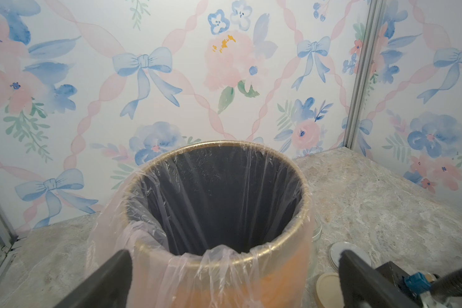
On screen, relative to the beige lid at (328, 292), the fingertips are higher.
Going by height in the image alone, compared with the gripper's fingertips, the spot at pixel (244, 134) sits higher.
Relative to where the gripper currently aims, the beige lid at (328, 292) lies 16.4 centimetres right and 32.2 centimetres down.
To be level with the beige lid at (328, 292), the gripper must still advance 16.3 centimetres.
